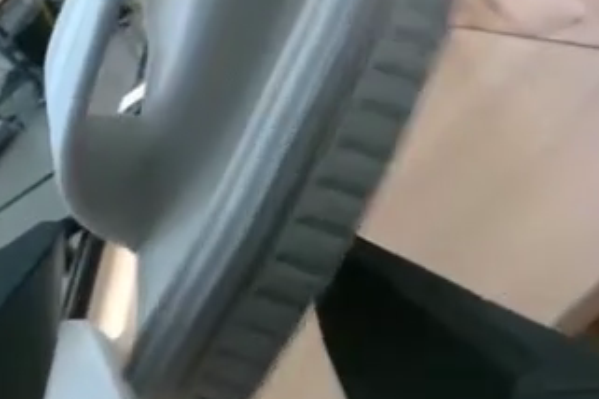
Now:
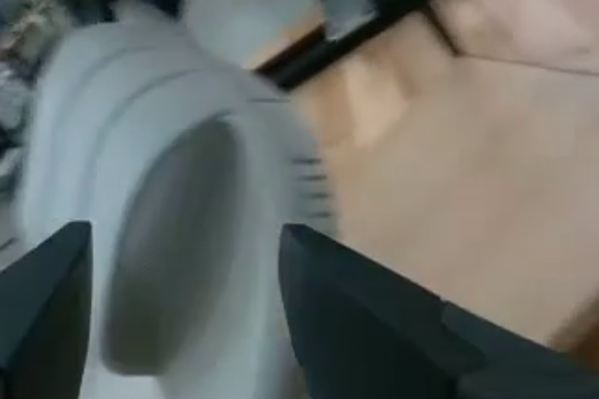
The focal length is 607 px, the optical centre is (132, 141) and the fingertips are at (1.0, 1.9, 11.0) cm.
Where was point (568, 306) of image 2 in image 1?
[568, 299]
